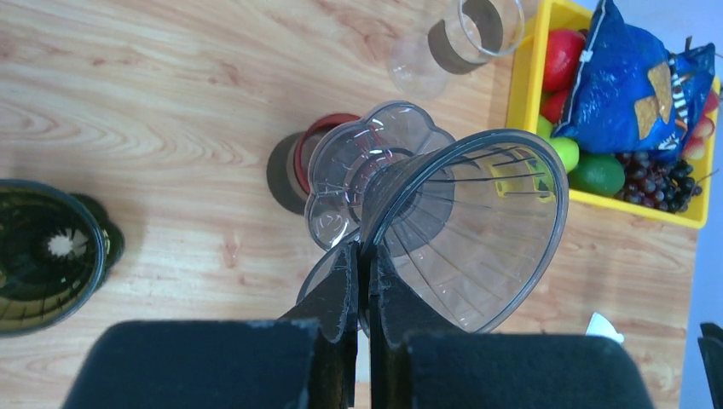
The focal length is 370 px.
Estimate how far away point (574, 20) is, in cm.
47.0
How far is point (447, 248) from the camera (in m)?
0.19
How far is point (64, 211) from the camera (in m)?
0.28
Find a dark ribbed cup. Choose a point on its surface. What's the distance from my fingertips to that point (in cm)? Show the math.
Where the fingertips would meet: at (364, 251), depth ≈ 14.9 cm
Dark ribbed cup: at (47, 256), depth ≈ 31.5 cm
Ahead = object depth - fingertip depth = 31.5 - 14.9 = 16.6 cm
Right of the fingertips ≈ -27.6 cm
Down from the fingertips ≈ 2.4 cm
Straight-line distance = √(ahead² + right² + down²) = √(16.6² + (-27.6)² + 2.4²) = 32.3 cm
